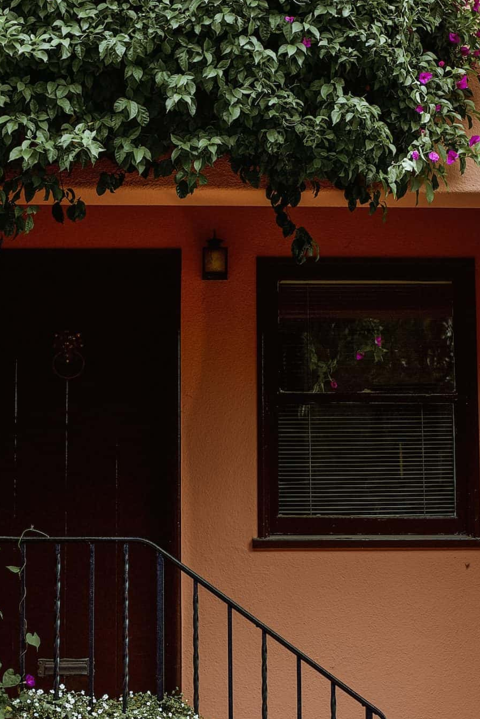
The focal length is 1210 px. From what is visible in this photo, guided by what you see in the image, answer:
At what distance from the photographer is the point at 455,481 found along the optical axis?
5.92 metres

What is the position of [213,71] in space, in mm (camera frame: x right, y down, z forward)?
(-95, -1039, 4471)

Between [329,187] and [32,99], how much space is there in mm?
1274

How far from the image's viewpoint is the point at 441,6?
487 centimetres

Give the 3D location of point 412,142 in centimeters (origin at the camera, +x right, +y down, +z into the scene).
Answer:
(66, -83, 472)

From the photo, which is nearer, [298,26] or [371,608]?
[298,26]

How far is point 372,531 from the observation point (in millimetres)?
5860

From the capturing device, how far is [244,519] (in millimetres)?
5836

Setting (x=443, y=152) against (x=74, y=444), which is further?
(x=74, y=444)

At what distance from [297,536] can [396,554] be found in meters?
0.49

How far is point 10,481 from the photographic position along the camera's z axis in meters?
5.88

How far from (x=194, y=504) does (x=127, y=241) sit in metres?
1.34

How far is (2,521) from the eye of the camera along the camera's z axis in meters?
5.84

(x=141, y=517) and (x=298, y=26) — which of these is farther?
(x=141, y=517)

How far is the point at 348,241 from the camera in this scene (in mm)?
6066

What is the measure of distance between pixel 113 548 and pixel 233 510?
61 cm

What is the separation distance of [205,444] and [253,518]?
0.43m

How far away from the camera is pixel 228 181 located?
5026mm

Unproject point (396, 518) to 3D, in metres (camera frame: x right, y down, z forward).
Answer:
(0.76, 0.78, 5.88)

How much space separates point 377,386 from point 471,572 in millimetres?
1015

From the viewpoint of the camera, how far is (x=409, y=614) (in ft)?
18.9
